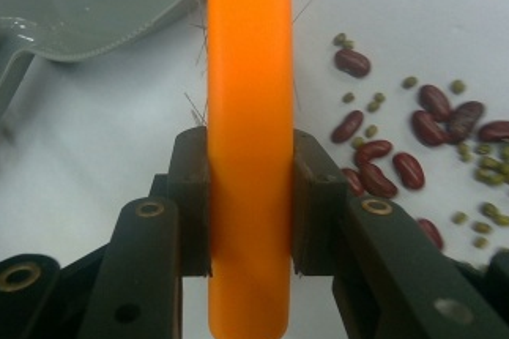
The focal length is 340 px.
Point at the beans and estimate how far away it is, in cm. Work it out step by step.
Pixel: (427, 128)
Edge pixels: (412, 113), (440, 144)
Size in the image = sqrt((440 - 412)^2 + (144 - 113)^2) = 42 px
Physical size: about 1.6 cm
Distance from the camera = focal length * physical size / size in the image = 340 * 1.6 / 42 = 13.0 cm
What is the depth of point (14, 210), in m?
0.235
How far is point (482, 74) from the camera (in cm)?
12.9
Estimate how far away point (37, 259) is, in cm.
6.0
